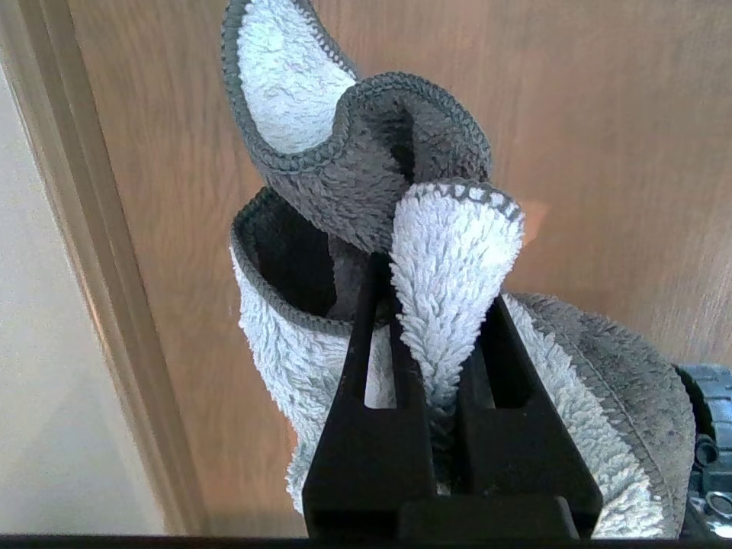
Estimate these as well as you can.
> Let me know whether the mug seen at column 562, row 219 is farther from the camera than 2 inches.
Mug not visible.
> Need depth of the surface at column 208, row 261 from the camera.
20.2 inches.
> Locate the fluffy grey-and-white cloth and estimate the distance from the camera (inches).
column 365, row 182, 4.8 inches
